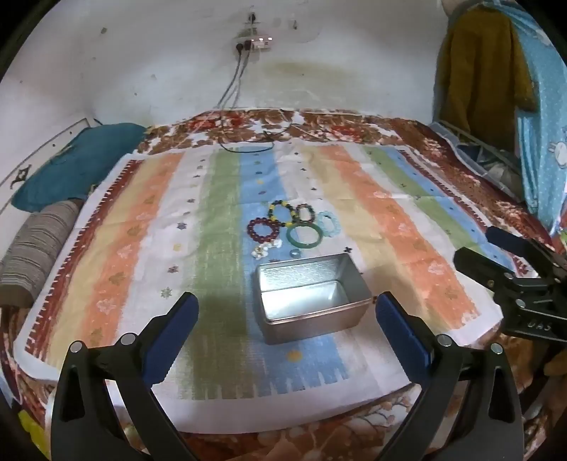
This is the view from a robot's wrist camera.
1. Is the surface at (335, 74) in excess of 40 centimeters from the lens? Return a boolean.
true
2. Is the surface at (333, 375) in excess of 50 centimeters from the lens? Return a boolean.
false
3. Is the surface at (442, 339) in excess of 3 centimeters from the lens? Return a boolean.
true
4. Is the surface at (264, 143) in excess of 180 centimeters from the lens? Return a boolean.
false
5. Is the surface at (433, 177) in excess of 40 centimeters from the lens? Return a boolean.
true
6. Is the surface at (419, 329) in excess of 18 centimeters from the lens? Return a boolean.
false
